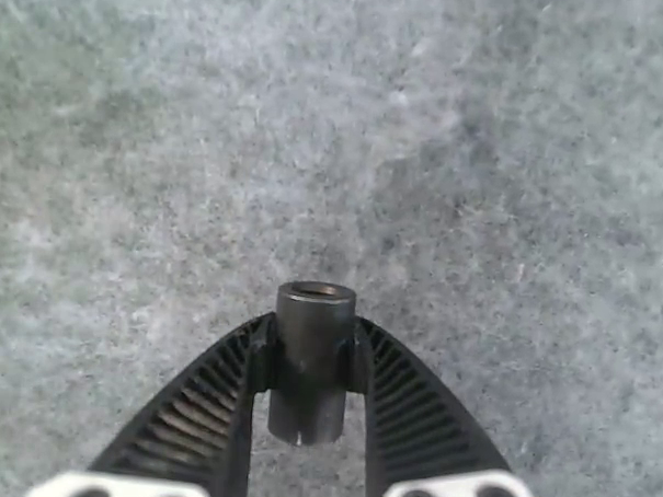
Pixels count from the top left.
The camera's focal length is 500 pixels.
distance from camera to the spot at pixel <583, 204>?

It's roughly 14 centimetres from the lens.

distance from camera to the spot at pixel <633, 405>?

It's roughly 15 centimetres from the lens.

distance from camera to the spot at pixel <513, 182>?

It's roughly 14 centimetres from the lens.

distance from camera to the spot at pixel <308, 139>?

It's roughly 14 centimetres from the lens.

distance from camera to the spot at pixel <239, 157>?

It's roughly 14 centimetres from the lens.

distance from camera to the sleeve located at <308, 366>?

It's roughly 12 centimetres from the lens.

